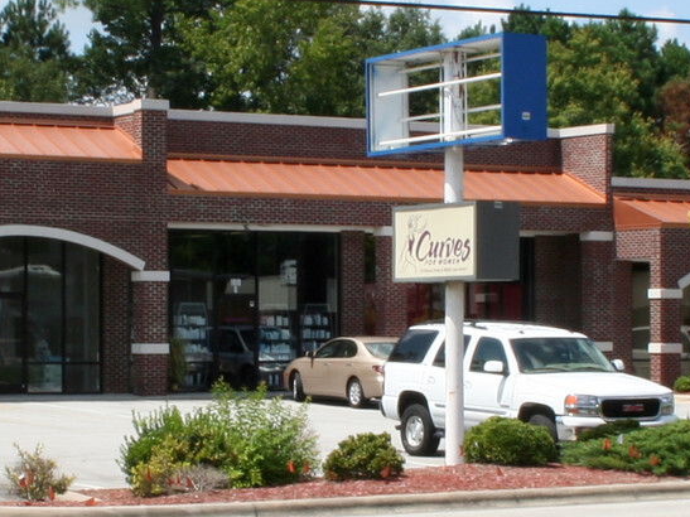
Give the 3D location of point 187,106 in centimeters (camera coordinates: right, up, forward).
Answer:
(-608, 587, 7216)

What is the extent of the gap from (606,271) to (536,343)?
60.6 feet

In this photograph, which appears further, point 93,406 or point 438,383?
point 93,406

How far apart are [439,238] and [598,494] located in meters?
3.51

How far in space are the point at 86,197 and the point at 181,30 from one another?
3464 centimetres

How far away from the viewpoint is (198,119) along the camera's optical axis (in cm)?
3980

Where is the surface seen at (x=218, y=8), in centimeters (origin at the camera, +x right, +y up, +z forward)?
(-469, 931, 6939)

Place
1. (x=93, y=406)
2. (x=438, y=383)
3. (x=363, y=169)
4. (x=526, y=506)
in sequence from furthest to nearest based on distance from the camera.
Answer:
(x=363, y=169)
(x=93, y=406)
(x=438, y=383)
(x=526, y=506)

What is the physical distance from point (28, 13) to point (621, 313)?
1423 inches

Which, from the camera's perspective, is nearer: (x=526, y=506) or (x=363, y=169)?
(x=526, y=506)

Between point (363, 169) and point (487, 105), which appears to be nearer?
point (487, 105)

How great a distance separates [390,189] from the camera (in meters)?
40.1

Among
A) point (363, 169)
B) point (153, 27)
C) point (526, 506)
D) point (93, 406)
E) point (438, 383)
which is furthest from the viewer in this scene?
point (153, 27)

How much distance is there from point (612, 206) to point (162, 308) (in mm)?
11042

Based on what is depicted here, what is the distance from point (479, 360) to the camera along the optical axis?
78.3 feet

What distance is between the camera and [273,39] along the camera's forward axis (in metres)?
67.0

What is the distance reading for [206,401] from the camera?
3609cm

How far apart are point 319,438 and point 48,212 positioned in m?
11.8

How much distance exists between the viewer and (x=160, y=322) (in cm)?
3738

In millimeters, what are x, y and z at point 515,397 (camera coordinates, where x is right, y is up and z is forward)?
(2078, -1696, 22969)

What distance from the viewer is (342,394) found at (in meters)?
34.2

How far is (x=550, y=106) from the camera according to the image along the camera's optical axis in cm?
7490

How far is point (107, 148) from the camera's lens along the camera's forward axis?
123ft
